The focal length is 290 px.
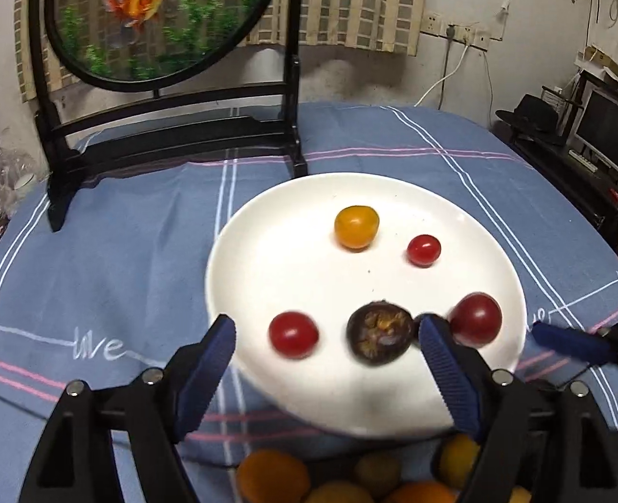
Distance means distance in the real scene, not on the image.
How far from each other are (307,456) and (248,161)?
13.66 inches

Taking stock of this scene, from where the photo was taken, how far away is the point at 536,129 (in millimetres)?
808

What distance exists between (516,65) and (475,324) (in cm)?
135.8

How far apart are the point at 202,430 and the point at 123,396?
11.2cm

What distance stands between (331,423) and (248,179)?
290 millimetres

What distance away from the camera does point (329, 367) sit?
18.4cm

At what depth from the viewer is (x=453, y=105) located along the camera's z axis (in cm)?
98.7

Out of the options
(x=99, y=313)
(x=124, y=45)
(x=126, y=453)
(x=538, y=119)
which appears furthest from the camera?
(x=538, y=119)

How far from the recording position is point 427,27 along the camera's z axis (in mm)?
767

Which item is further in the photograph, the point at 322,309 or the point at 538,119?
the point at 538,119

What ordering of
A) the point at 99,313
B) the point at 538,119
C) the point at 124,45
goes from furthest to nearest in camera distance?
the point at 538,119 → the point at 124,45 → the point at 99,313

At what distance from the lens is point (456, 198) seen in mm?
321

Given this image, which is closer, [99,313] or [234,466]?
[234,466]

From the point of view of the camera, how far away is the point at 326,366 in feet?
0.607

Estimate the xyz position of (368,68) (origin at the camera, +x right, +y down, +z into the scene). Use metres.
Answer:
(0.201, -0.640, 0.872)

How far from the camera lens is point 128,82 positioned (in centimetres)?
25.8

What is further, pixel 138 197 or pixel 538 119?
pixel 538 119

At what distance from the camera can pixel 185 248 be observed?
25.5 centimetres

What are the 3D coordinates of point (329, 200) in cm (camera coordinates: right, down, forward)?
(2.0, -5.1, 29.2)

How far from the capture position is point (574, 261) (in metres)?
0.246

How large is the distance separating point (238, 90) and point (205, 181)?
119 millimetres

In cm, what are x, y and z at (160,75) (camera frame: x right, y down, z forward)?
(-18.0, -20.4, 26.9)

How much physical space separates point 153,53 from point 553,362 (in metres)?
0.514
